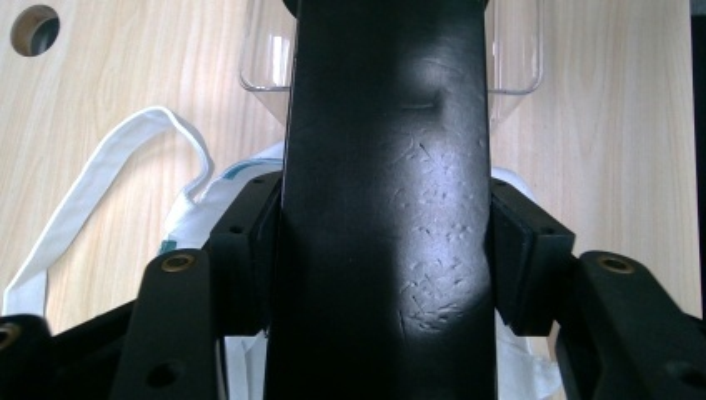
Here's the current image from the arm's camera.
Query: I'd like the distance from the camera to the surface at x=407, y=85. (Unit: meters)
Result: ~0.097 m
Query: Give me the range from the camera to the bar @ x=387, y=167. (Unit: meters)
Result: ~0.093 m
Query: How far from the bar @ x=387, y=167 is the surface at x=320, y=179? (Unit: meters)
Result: ~0.017 m
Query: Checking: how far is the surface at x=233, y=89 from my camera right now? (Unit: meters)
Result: ~0.282 m
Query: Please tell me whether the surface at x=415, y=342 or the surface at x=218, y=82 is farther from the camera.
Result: the surface at x=218, y=82
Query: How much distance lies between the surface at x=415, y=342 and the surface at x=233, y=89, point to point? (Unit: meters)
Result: ~0.255 m
